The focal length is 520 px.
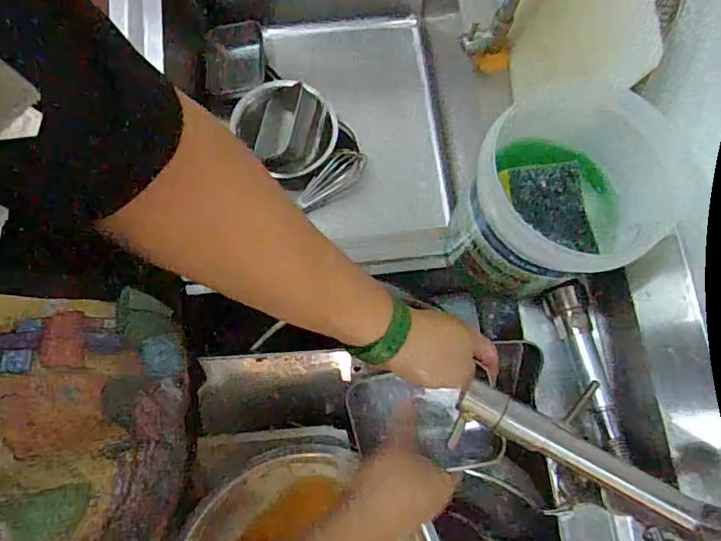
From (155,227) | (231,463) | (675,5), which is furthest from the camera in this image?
(231,463)

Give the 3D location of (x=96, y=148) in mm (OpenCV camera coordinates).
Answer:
(-147, -68, 292)

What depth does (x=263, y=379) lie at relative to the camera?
61.0cm

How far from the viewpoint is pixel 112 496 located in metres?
0.262

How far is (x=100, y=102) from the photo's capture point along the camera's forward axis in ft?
0.935

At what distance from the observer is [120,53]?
11.02 inches

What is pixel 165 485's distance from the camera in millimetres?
326

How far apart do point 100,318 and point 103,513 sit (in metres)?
0.102

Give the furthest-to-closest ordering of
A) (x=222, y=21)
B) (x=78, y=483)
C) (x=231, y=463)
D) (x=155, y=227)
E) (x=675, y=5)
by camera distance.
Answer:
(x=222, y=21) → (x=231, y=463) → (x=675, y=5) → (x=155, y=227) → (x=78, y=483)

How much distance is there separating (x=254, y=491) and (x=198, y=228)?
0.383m

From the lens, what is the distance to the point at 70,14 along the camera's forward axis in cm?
26.1

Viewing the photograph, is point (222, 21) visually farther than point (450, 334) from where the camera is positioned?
Yes

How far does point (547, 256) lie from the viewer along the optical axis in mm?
434

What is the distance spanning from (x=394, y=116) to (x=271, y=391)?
0.591 metres

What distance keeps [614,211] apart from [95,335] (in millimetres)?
465

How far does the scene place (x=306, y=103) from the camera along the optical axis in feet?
2.830

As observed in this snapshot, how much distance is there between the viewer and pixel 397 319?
424mm

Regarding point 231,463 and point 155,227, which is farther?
point 231,463

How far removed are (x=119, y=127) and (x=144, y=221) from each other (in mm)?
56

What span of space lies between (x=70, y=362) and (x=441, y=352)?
273mm

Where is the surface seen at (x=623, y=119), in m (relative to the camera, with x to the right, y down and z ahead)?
(0.243, -0.140, 0.484)

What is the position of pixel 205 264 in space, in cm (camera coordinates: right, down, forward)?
(-10.3, -0.4, 34.9)

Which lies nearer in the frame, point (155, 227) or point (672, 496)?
point (155, 227)
